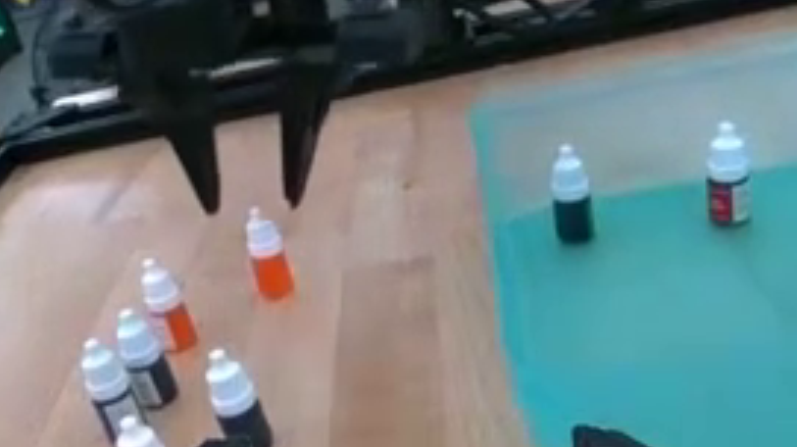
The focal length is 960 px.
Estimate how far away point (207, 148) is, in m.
0.494
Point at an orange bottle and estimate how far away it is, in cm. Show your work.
Pixel: (177, 333)
Edges: (144, 260), (183, 349)
Size in the image = √((183 − 144)² + (349 − 260)²) = 97 px
True size ≈ 5.2 cm
Depth = focal length × true size ÷ size in the image = 960 × 5.2 ÷ 97 = 51.5 cm
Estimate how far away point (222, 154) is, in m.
0.712
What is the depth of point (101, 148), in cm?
79.9
